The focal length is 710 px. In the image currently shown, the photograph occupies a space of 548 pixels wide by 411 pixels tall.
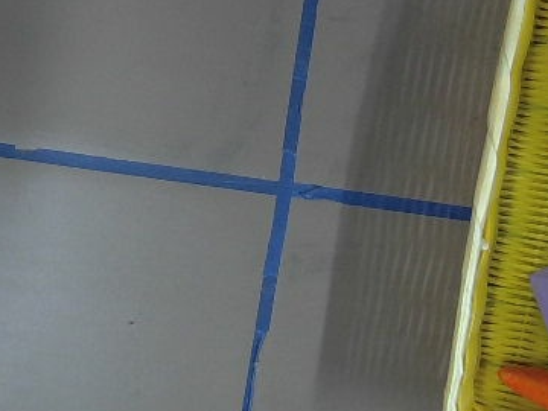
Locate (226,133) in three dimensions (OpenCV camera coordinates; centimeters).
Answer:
(-3.3, -5.0, 48.4)

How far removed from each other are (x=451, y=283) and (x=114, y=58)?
0.280 m

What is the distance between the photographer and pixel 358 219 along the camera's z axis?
497 mm

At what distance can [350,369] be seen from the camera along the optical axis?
0.506m

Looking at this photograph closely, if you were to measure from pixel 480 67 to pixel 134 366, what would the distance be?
31.5 cm

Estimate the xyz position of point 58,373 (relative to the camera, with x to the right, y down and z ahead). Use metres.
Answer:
(-0.153, 0.120, 0.490)

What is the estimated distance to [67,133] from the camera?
0.475 metres

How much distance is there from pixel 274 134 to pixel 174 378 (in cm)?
18.6

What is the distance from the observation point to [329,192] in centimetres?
49.3

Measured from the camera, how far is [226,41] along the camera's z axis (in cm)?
47.8

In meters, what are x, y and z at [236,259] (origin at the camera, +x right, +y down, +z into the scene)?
(-0.026, 0.038, 0.493)

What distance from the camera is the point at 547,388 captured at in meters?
0.483

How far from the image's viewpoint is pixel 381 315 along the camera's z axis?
505 millimetres

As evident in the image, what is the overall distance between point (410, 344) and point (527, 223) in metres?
0.115

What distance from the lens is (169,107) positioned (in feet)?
1.572

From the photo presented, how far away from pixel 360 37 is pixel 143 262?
8.41 inches

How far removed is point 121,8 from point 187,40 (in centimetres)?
5.0

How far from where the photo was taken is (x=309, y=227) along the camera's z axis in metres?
0.495
